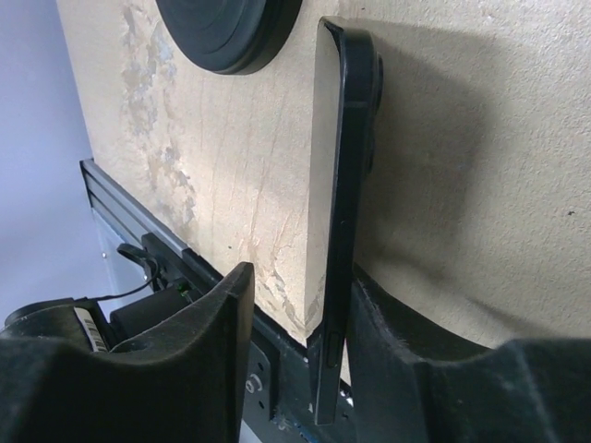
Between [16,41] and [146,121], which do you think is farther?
[16,41]

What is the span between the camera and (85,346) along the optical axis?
0.251 meters

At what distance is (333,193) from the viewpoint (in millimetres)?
107

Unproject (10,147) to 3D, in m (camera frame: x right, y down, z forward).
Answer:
(-0.311, -0.081, 0.441)

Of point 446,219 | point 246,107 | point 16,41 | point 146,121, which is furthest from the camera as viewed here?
point 16,41

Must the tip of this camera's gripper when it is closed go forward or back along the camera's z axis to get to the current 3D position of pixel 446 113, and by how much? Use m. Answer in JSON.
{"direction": "back", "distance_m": 0.023}

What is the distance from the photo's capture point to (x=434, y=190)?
139 mm

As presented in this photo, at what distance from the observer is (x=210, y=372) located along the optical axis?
7.4 cm

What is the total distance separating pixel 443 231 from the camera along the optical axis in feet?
0.463

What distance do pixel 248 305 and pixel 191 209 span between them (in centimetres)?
19.2

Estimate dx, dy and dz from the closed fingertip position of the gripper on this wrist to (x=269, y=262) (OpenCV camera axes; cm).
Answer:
(-1.7, 0.7, 9.1)

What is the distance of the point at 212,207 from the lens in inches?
10.85

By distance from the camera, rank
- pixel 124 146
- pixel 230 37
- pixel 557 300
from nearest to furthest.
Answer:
1. pixel 557 300
2. pixel 230 37
3. pixel 124 146

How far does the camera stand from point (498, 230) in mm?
125

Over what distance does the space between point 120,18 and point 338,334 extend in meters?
0.286

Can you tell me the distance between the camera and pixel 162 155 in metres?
0.314

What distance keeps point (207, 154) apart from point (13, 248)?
372mm

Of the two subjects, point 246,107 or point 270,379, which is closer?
point 246,107

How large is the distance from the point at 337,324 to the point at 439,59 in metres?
0.088

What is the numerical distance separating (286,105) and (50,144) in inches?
15.71

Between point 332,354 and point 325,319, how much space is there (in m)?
0.015

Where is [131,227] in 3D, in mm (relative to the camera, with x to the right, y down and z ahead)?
(-175, 7, 431)

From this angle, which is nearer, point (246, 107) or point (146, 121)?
point (246, 107)

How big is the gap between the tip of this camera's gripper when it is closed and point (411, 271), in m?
0.046

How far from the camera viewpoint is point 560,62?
0.099m

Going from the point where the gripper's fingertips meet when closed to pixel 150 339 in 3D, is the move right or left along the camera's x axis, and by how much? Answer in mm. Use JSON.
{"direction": "left", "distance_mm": 30}

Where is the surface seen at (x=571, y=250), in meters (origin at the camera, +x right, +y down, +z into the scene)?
(0.078, 0.008, 0.111)
